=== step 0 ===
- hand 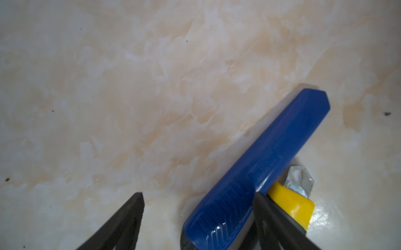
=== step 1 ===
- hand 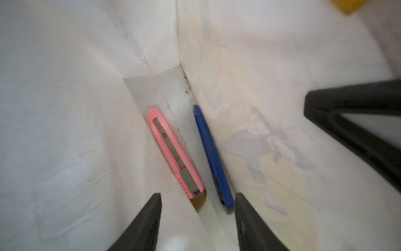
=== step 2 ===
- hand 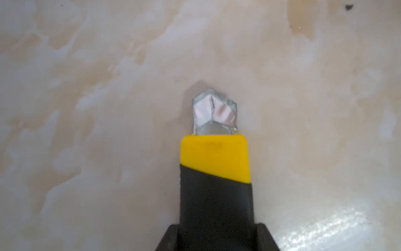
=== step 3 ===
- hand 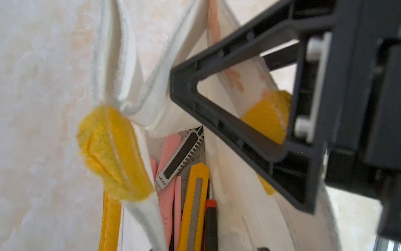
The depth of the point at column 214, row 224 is 25 cm.
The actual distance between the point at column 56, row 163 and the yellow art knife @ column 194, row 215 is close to 19 cm.
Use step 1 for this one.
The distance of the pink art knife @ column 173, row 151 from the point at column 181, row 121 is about 5 cm.
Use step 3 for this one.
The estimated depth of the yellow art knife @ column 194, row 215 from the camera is 26 cm.
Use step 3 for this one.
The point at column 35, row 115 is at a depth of 31 cm.
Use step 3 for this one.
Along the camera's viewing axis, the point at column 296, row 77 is 6 cm out.
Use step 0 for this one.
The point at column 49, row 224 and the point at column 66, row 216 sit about 2 cm from each other.
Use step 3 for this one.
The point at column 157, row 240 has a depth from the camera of 8 cm.
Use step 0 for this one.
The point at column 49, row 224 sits 13 cm from the camera.
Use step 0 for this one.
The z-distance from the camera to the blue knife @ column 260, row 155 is 10 cm.
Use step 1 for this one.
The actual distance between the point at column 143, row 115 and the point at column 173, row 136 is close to 6 cm.
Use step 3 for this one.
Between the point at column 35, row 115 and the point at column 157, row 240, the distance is 31 cm.
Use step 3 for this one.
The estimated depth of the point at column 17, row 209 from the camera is 28 cm.
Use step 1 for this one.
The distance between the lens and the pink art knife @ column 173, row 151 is 22 cm.
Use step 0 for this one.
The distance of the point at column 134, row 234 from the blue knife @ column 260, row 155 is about 9 cm.
